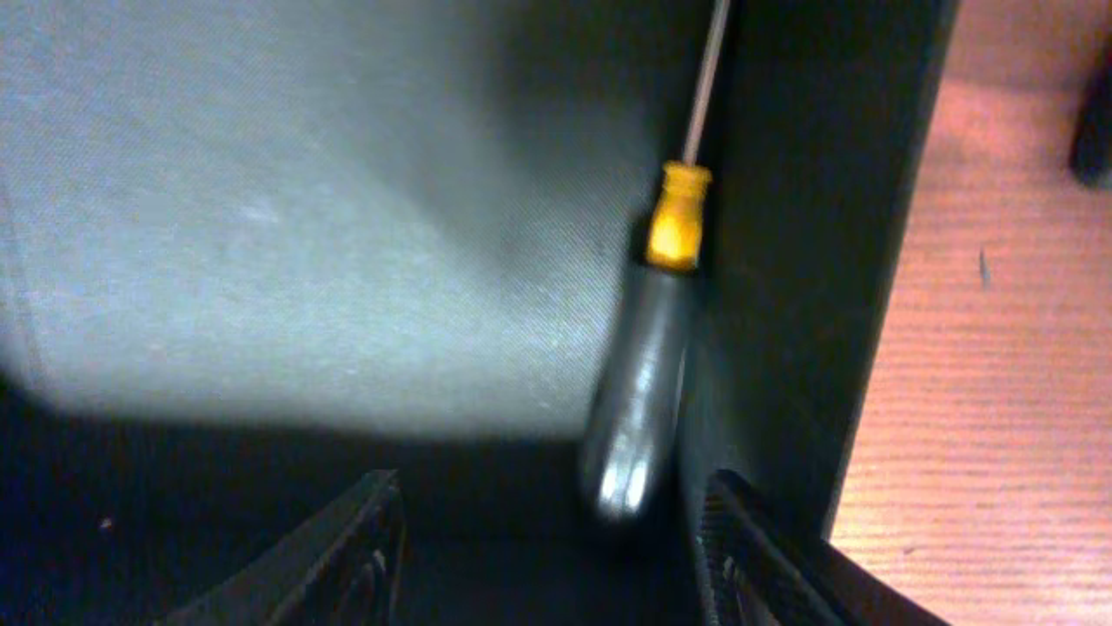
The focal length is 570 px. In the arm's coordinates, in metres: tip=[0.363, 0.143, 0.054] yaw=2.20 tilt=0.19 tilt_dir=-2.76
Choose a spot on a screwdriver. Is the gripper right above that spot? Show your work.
Screwdriver: at (628, 444)
Where the gripper would land: (541, 382)
Gap right in the image ≈ 0.022 m
Gap up in the image ≈ -0.012 m
Image right, in the arm's axes = (cos(yaw), sin(yaw)) = (cos(2.20), sin(2.20)) = (-0.589, 0.808)
Image up, in the arm's axes = (-sin(yaw), cos(yaw)) = (-0.808, -0.589)
Move = gap right · image right + gap up · image up = 0.022 · (-0.589, 0.808) + (-0.012) · (-0.808, -0.589) = (-0.003, 0.025) m
New position = tip + move = (0.363, 0.143) + (-0.003, 0.025) = (0.360, 0.168) m
Distance to move = √((-0.003)² + 0.025²) = 0.025 m
Lined up (within 0.02 m)? 0.025 ≥ 0.02, so no
